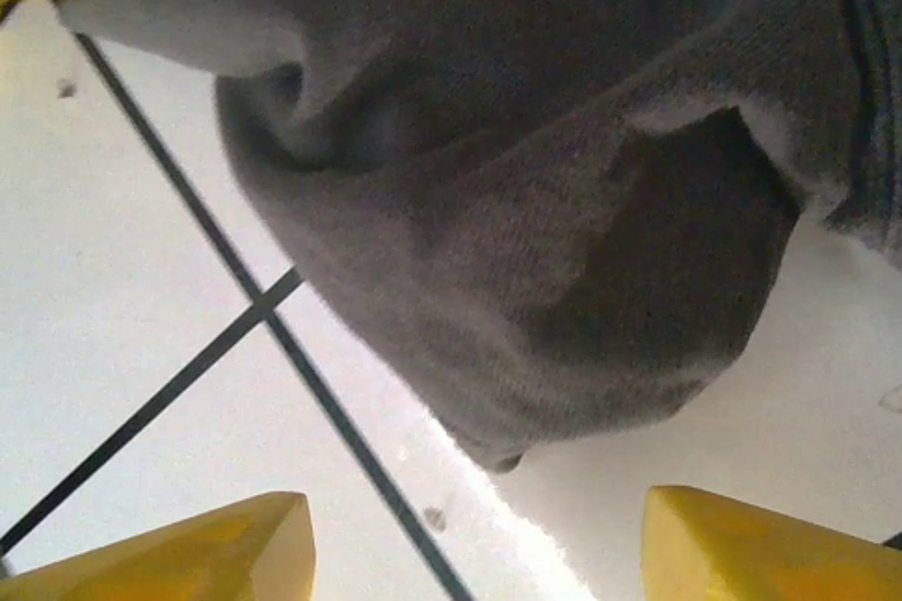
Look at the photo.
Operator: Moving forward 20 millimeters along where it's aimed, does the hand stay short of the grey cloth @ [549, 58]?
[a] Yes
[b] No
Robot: [a]
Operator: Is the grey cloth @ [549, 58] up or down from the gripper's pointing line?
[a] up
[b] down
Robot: [a]
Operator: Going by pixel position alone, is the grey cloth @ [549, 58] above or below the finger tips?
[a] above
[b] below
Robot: [a]
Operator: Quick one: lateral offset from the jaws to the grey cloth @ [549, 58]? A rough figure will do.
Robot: 11 millimeters to the right.
